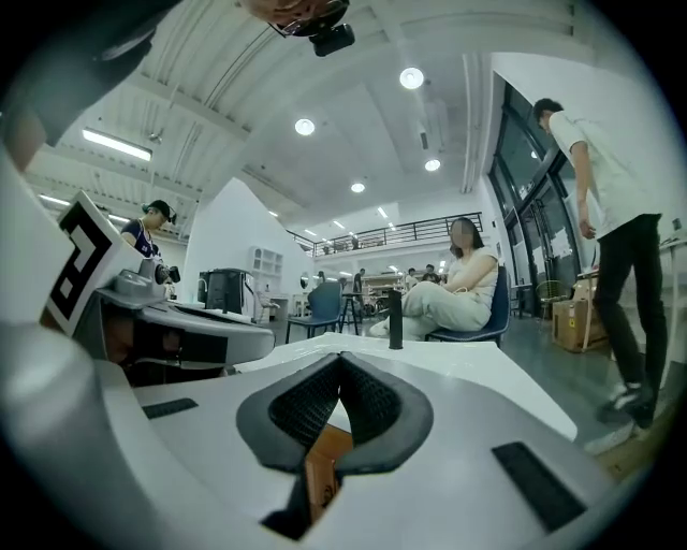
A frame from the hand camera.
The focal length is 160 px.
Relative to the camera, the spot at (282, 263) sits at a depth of 451 cm.
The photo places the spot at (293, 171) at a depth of 535 cm.
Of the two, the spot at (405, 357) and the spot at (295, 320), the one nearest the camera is the spot at (405, 357).
